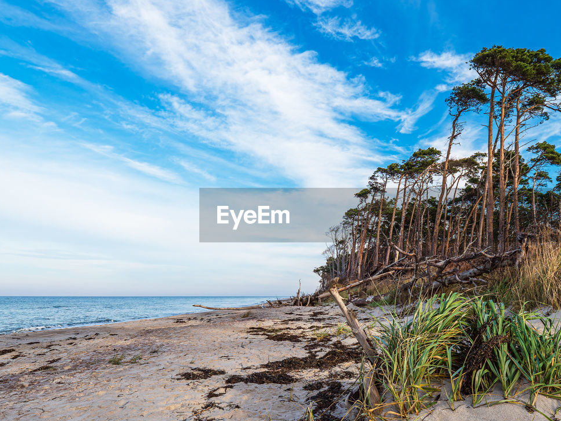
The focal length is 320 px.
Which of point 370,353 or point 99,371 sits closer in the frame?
point 370,353

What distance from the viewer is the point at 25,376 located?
6.12 meters

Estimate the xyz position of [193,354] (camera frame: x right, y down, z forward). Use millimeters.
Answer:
(-1677, 2851, 6484)

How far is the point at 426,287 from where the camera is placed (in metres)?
7.91

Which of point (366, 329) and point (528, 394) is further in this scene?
point (366, 329)

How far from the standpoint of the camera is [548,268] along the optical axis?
4948 mm

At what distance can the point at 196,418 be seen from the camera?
11.5 feet

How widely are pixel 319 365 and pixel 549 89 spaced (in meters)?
18.5

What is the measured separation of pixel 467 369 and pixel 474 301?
42.7 inches

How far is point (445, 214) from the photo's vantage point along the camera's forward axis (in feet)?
84.9

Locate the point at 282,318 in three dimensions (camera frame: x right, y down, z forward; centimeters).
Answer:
(14, 391, 1153)

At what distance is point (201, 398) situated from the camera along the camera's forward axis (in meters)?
4.08

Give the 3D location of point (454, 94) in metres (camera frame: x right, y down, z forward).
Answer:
(10.22, -6.72, 17.93)

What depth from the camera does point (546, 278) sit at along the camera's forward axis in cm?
480

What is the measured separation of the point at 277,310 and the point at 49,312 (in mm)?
30442

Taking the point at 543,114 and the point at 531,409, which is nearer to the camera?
the point at 531,409

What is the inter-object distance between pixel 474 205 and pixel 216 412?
98.7ft

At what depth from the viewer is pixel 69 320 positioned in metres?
24.5

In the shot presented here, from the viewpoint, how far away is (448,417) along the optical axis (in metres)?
2.29

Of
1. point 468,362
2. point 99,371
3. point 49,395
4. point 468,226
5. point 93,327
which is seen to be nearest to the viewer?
point 468,362

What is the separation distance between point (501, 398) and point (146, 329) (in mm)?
11823

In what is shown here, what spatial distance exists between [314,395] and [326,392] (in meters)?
0.15

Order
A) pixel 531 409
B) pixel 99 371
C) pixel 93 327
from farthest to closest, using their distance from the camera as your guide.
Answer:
pixel 93 327 → pixel 99 371 → pixel 531 409
